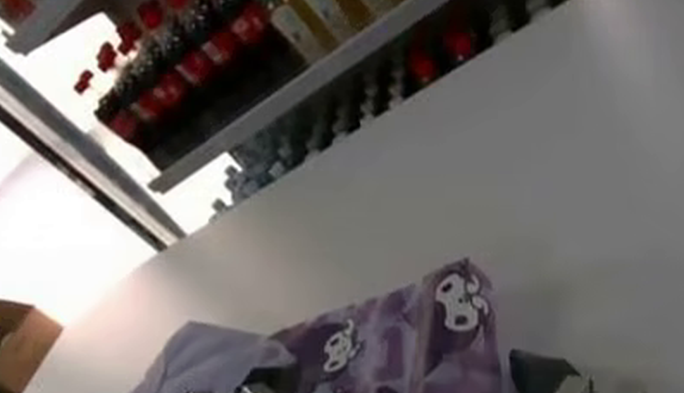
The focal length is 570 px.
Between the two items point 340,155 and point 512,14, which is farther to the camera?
point 512,14

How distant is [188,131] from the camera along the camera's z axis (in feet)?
3.905

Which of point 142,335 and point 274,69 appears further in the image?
point 274,69

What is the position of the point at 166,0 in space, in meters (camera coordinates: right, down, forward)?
(-0.328, -0.366, 1.149)

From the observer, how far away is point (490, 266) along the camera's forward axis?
272mm

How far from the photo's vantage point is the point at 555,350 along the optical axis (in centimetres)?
21.4

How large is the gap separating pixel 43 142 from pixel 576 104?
107.8 cm

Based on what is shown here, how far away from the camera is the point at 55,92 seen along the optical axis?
196.3 centimetres

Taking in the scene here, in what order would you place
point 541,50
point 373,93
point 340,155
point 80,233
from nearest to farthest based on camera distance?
point 541,50 < point 340,155 < point 373,93 < point 80,233

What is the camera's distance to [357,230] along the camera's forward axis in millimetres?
382

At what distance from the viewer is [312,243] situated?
409 mm

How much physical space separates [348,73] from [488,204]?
3.271 feet

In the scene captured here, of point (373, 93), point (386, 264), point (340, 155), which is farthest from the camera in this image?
point (373, 93)

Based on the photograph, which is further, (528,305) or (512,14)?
(512,14)

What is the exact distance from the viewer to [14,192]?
2.264 m

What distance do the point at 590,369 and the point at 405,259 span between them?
139 mm

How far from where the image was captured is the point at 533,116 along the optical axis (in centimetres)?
33.6

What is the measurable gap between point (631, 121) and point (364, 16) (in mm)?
771

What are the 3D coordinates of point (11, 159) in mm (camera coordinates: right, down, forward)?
(-1182, -126, 2180)

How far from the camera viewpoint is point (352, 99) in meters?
1.248

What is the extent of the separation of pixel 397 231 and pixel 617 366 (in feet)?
0.570

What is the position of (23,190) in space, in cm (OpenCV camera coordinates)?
(-118.4, -1.5, 225.3)

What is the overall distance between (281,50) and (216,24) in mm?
118
